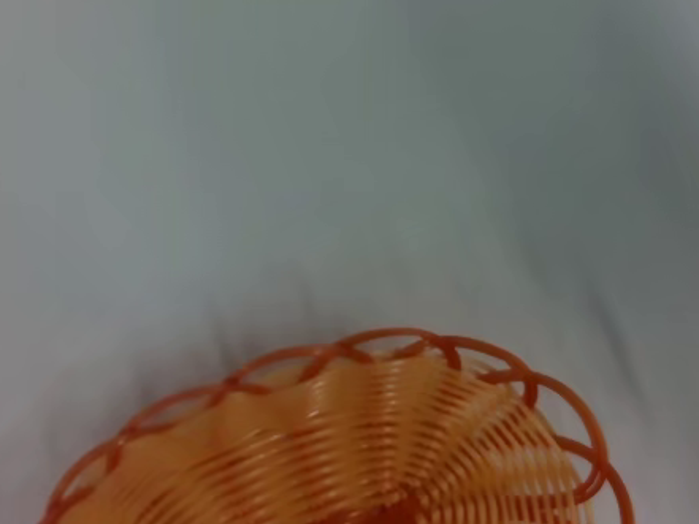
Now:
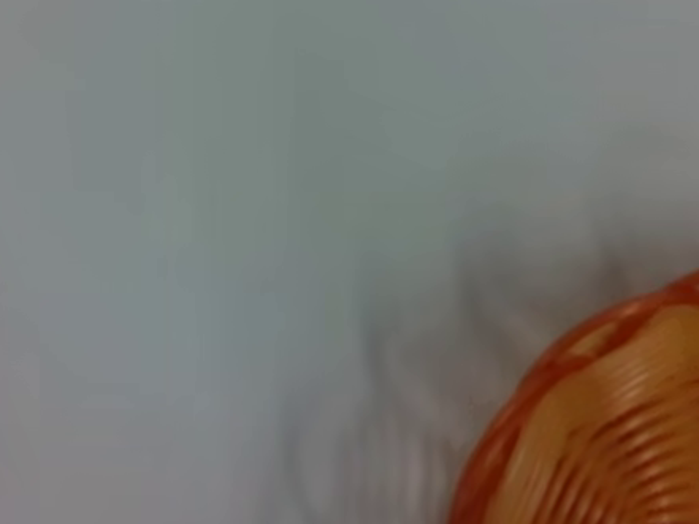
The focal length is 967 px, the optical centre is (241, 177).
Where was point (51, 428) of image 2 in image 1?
out of view
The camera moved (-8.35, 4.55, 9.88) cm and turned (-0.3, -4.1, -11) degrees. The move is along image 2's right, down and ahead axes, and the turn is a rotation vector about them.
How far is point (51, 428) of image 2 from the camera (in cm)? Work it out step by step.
Match in image 1: out of view, so can't triangulate
Estimated depth ≈ 26.7 cm
